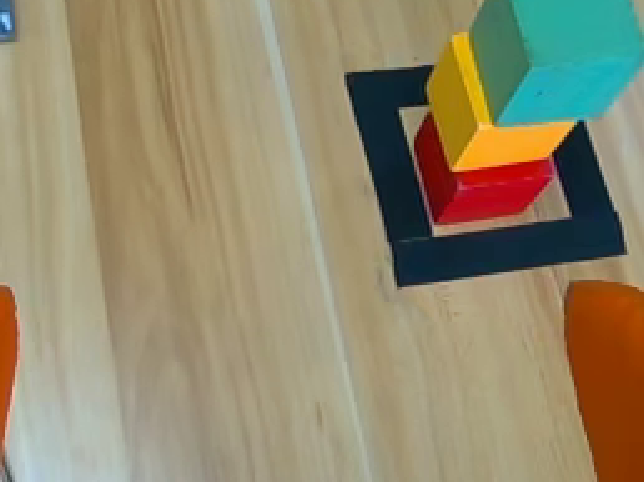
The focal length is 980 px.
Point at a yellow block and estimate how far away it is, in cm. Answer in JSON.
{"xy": [480, 143], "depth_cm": 35.7}
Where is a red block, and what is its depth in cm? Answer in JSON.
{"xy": [485, 193], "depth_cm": 39.0}
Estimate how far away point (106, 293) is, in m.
0.397
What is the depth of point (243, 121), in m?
0.427
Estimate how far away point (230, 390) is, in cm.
38.7
